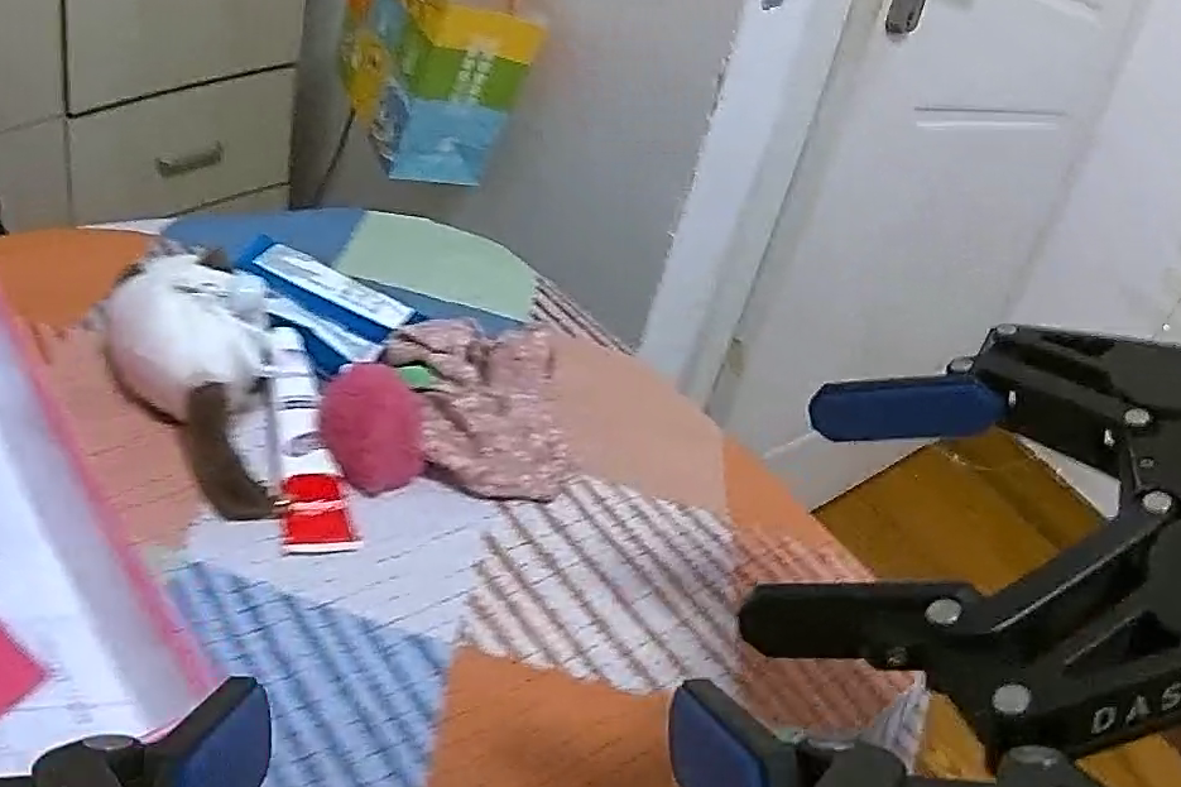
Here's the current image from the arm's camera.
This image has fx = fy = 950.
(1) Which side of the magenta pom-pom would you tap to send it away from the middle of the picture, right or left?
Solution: right
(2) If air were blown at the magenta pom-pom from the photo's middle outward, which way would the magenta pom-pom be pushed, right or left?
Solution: left
